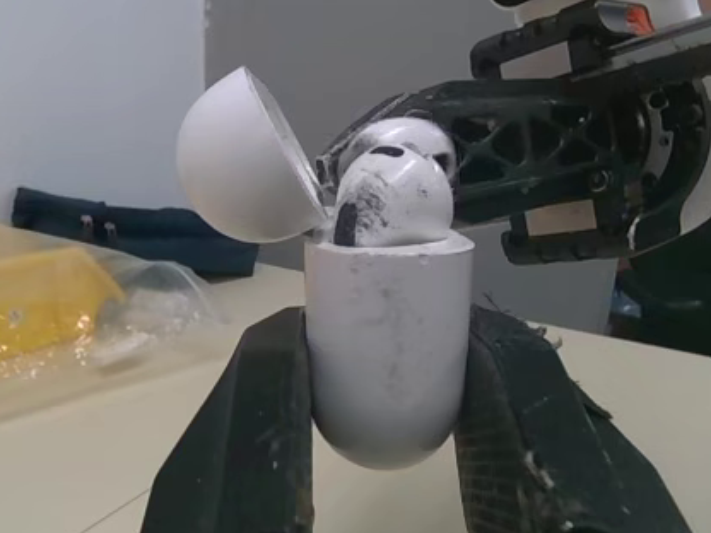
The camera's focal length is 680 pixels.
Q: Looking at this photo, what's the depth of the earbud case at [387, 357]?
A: 7.9 cm
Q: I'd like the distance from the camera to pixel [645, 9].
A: 16.6 cm
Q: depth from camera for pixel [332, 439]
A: 8.5 cm
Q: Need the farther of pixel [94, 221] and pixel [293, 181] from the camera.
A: pixel [94, 221]
